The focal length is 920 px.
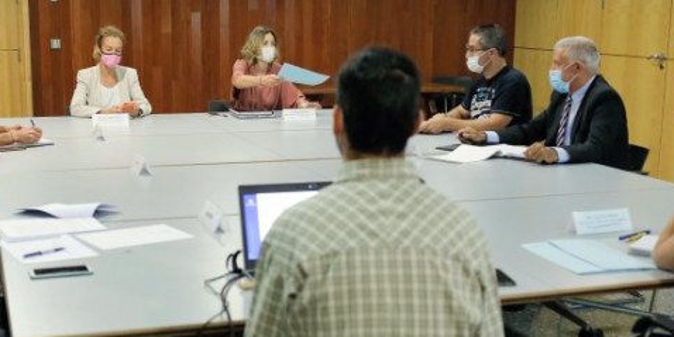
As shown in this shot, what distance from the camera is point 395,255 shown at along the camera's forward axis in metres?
1.60

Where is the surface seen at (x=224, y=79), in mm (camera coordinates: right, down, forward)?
(-1021, -809, 8383)

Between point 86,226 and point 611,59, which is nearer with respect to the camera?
point 86,226

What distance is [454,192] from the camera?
358 cm

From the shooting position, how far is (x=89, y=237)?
275 cm

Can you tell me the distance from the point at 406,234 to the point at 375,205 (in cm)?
8

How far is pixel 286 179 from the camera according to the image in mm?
3817

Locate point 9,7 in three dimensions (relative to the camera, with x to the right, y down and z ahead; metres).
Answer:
(-2.72, -1.33, 7.58)

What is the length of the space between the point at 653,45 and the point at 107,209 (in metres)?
5.39

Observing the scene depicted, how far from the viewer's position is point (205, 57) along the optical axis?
828 centimetres

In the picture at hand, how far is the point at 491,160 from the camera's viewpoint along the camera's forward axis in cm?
437

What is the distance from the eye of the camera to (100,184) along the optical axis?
3651 mm

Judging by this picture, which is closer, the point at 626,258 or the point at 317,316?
the point at 317,316

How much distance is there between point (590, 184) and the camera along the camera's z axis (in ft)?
12.5

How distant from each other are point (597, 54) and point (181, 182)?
6.70 ft

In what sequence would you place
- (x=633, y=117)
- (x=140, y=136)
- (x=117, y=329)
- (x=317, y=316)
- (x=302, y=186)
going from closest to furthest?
(x=317, y=316)
(x=117, y=329)
(x=302, y=186)
(x=140, y=136)
(x=633, y=117)

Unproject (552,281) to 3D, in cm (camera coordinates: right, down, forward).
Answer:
(56, 30, 244)

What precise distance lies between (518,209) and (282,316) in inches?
71.3

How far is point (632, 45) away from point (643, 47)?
0.13 meters

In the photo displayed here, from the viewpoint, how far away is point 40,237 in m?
2.74

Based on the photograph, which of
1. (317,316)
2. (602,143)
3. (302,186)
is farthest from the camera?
(602,143)

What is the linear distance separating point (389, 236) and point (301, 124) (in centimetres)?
409

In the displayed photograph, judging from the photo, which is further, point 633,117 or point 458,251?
point 633,117
